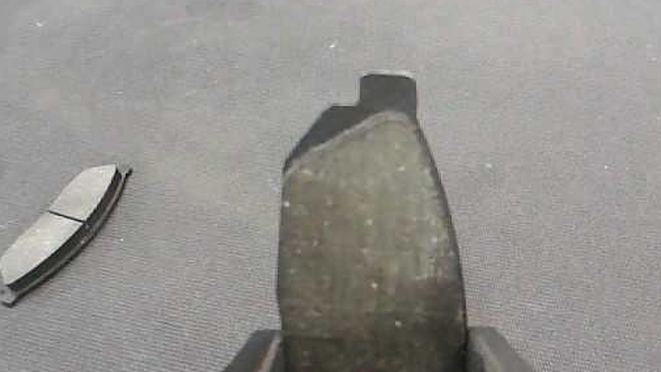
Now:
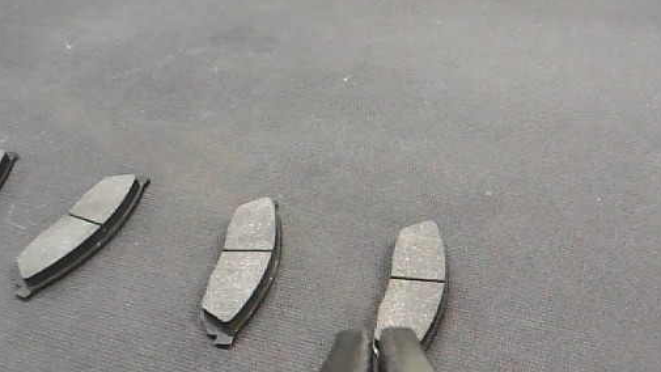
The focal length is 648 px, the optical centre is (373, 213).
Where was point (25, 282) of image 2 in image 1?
[9, 287]
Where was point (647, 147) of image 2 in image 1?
[655, 105]
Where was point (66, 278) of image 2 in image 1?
[51, 280]
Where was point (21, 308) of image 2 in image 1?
[7, 315]
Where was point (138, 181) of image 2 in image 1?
[119, 171]
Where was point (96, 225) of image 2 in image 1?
[78, 223]
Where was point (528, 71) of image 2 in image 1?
[526, 26]
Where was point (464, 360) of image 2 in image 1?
hidden
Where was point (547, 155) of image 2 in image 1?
[549, 120]
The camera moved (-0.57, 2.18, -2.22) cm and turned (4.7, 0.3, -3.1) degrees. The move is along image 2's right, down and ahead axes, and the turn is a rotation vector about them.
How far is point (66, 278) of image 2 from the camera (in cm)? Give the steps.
In image 1: (51, 280)
Lens distortion: small
Corrected for the turn = (51, 280) rotated by (-4.7, -0.3, 3.1) degrees = (39, 317)
Disparity in y = 317 - 278 = 39 px
Pixels from centre = 317 - 213 = 104 px
Depth = (focal length * move down - pixels from centre * move ahead) / disparity = (648 * 2.18 - 104 * (-2.22)) / 39 = (1412.64 - (-230.88)) / 39 = 1643.52 / 39 = 42.1 cm
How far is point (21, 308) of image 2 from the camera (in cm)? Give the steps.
In image 1: (7, 315)
Lens distortion: small
Corrected for the turn = (7, 315) rotated by (-4.7, -0.3, 3.1) degrees = (-10, 350)
Disparity in y = 350 - 308 = 42 px
Pixels from centre = 350 - 213 = 137 px
Depth = (focal length * move down - pixels from centre * move ahead) / disparity = (648 * 2.18 - 137 * (-2.22)) / 42 = (1412.64 - (-304.14)) / 42 = 1716.78 / 42 = 40.9 cm
